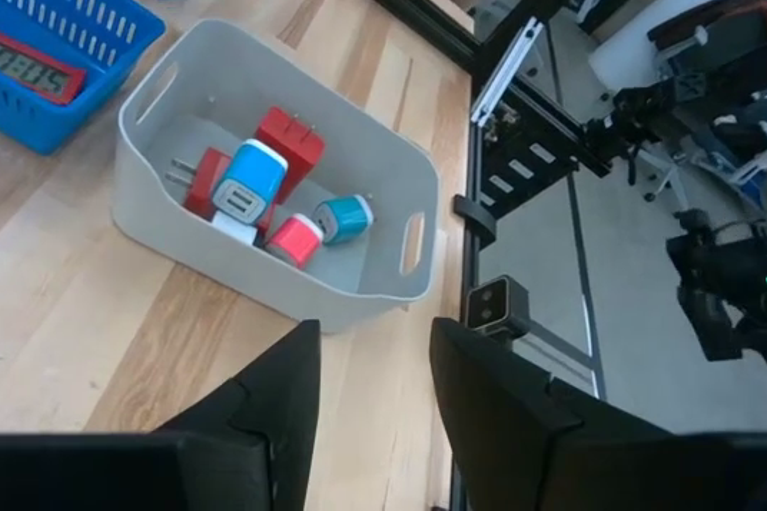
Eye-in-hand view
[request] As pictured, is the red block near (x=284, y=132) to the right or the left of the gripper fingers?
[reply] left
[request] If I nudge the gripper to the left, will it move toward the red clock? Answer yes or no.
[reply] Yes.
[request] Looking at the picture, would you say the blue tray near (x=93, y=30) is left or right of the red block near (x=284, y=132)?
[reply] left
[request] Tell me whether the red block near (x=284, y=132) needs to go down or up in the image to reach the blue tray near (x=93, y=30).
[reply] up
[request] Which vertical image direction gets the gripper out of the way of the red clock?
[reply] down
